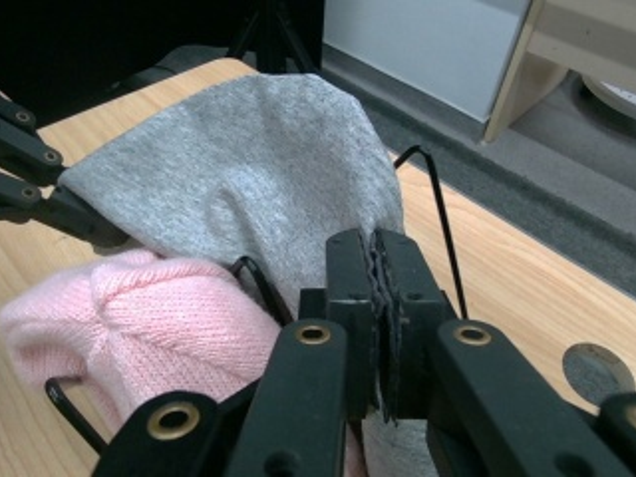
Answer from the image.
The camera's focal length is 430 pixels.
The distance between the lens and the round grommet seen at [597, 374] is 30.1 cm.
In the comparison between the spot at [158, 76] and the pink hat seen at [159, 307], the closer to the camera is the pink hat seen at [159, 307].
Of the two, the spot at [293, 263] and the spot at [627, 74], the farther is the spot at [627, 74].
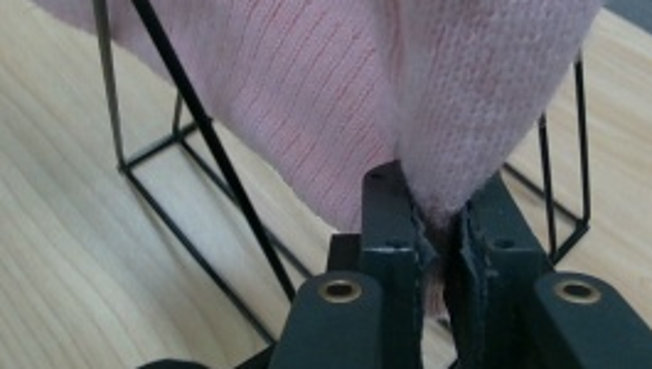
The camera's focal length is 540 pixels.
The distance between the lens and the spot at [25, 237] is 26.9 cm.
In the comparison between the beanie seen at [355, 35] and the spot at [581, 166], the closer to the camera is the beanie seen at [355, 35].
Of the two, the spot at [414, 210] and the spot at [542, 222], the farther is the spot at [542, 222].
